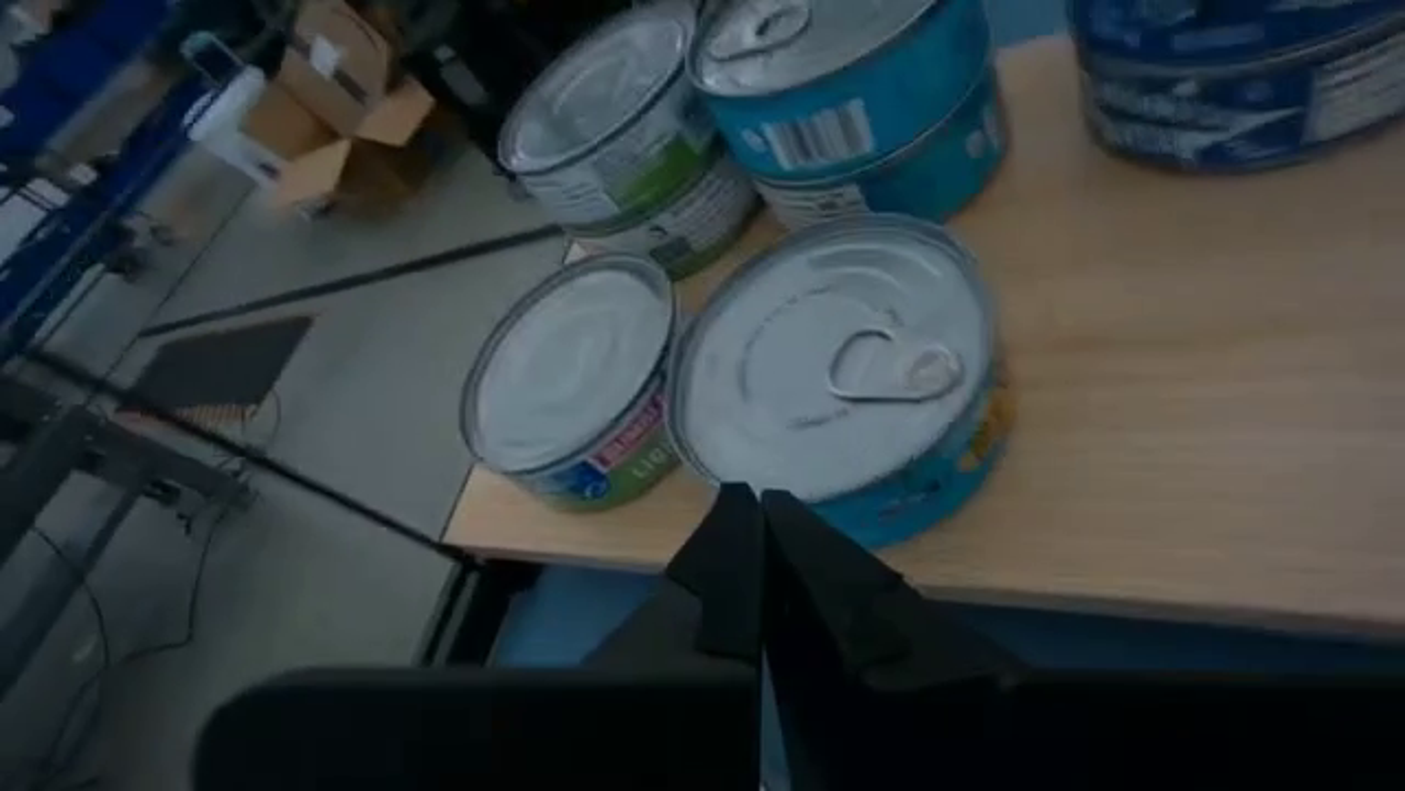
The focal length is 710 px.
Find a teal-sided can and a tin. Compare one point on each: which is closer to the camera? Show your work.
Teal-sided can: at (934, 174), depth ≈ 20.9 cm
Tin: at (841, 405), depth ≈ 17.3 cm
Comparison: 17.3 < 20.9
Closer: tin
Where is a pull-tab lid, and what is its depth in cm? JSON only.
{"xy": [773, 42], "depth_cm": 21.1}
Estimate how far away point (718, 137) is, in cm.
24.3
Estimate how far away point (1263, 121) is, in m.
0.166
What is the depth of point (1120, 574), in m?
0.151
